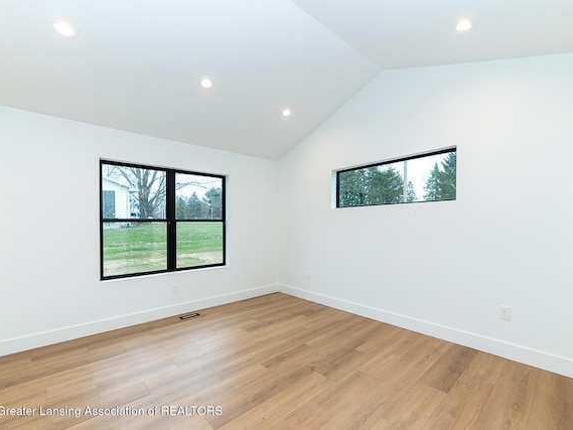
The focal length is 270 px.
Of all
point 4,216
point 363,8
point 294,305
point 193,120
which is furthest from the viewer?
point 294,305

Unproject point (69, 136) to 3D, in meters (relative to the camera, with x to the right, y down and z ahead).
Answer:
(-2.40, -0.87, 2.95)

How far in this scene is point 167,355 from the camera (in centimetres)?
253

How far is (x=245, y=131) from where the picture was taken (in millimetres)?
3898

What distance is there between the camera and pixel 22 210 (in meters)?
2.68

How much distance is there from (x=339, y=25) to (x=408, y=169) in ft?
5.88

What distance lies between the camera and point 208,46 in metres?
2.50

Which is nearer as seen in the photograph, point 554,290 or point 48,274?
point 554,290

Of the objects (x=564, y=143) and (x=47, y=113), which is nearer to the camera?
(x=564, y=143)

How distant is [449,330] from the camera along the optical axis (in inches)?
112

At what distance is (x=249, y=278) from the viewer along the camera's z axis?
14.9 ft

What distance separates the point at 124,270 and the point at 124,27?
8.64 feet

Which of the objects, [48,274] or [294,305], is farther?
[294,305]

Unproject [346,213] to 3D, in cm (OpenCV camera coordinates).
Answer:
(88, -1, 387)

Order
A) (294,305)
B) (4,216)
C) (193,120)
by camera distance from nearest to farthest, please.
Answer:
(4,216)
(193,120)
(294,305)

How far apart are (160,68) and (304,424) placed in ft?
10.5

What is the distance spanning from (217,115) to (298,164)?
1645 mm

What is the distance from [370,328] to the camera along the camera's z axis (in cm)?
320

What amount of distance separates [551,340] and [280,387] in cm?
237

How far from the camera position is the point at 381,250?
346cm

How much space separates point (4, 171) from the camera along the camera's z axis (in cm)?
260

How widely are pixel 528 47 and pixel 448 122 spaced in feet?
2.66

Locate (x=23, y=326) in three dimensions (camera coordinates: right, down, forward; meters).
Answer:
(-2.63, 1.12, 2.67)
